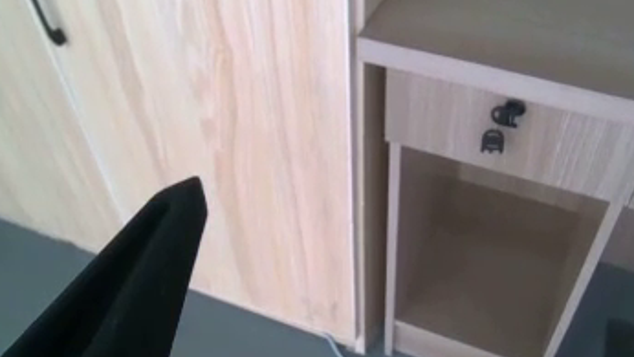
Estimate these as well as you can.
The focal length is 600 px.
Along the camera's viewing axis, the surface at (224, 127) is 789 millimeters out.
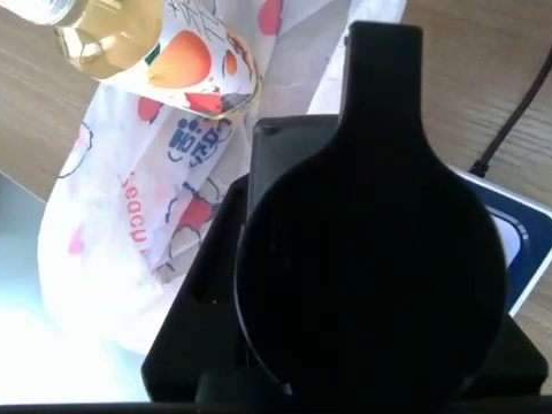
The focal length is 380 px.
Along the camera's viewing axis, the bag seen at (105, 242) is 306 millimeters out.
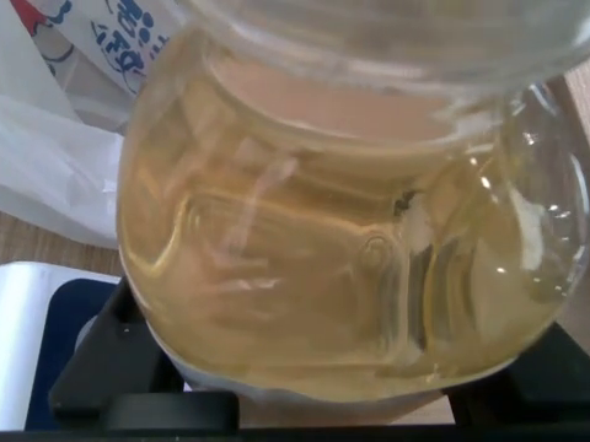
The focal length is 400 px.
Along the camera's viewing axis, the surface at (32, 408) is 113 millimeters out.
